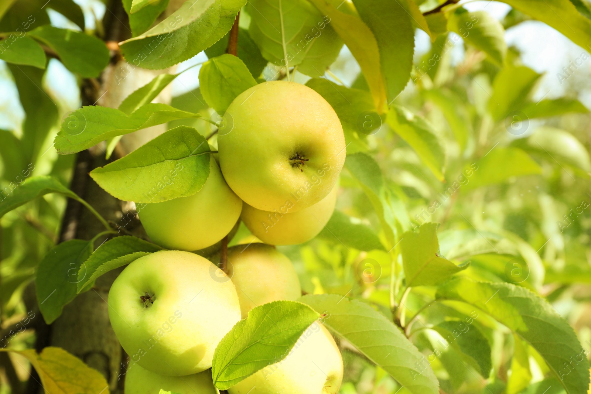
Next: the green apple at column 281, row 146 or the spot at pixel column 494, row 46, which is closer to the camera?
[A] the spot at pixel column 494, row 46
[B] the green apple at column 281, row 146
[B] the green apple at column 281, row 146
How much distance separates the camera from the green leaf at column 110, row 124?
[A] 29.5 cm
[B] 47.1 cm
[A] 29.5 cm
Along the viewing direction, how far away is the spot at pixel column 335, row 150?
[A] 64.5 cm
[B] 31.0 cm
[B] 31.0 cm
Let me know the depth of the spot at pixel column 277, row 108.
[A] 19.4 cm
[B] 45.6 cm
[C] 29.7 cm
[D] 69.9 cm
[C] 29.7 cm
Check: the spot at pixel column 264, row 159 nearer than 70 cm to camera?
[A] Yes
[B] No
[A] Yes
how far between the green leaf at column 110, row 124 and the green apple at column 281, row 146
[A] 5.9 cm
[B] 3.7 cm
[C] 9.4 cm
[C] 9.4 cm
